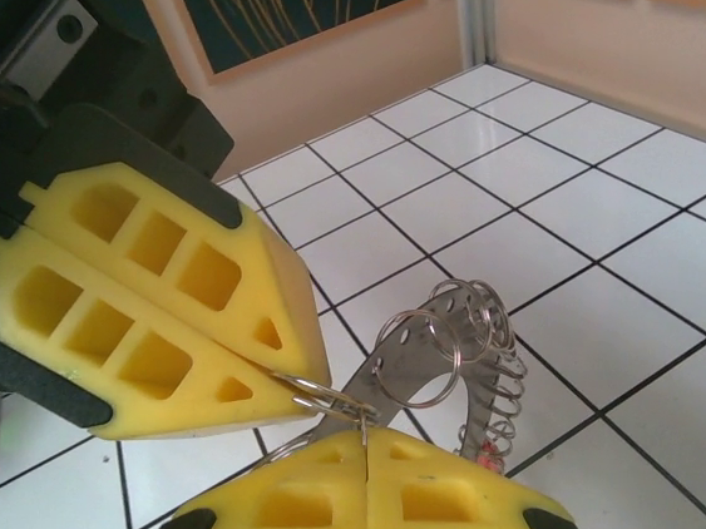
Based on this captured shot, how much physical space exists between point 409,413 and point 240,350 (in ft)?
0.89

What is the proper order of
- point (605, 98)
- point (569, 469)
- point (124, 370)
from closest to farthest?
1. point (124, 370)
2. point (569, 469)
3. point (605, 98)

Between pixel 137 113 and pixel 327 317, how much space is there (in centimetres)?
31.2

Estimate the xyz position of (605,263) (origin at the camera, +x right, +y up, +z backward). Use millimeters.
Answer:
(205, 0, -400)

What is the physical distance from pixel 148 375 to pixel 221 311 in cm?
1.9

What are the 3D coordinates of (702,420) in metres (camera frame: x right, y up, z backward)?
(0.211, -0.094, -0.292)

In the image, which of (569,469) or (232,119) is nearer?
(569,469)

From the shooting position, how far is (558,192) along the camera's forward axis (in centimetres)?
48.1

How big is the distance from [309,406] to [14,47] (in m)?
0.10

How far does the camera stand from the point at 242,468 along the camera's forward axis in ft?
1.12

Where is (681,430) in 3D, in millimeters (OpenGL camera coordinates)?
(197, -100, -291)

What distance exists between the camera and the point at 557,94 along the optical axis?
0.62 metres

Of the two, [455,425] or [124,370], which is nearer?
[124,370]

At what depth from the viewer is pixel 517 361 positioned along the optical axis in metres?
0.35

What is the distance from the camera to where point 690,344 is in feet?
1.08

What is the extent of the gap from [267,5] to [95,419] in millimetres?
648

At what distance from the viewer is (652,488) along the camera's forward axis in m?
0.27

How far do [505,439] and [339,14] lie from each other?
0.59 metres

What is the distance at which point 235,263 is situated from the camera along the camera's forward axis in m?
0.10

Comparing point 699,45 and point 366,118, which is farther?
point 366,118

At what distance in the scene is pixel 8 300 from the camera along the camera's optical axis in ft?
0.29

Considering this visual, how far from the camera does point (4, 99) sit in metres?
0.10

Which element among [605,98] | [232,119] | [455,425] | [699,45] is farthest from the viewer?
[232,119]
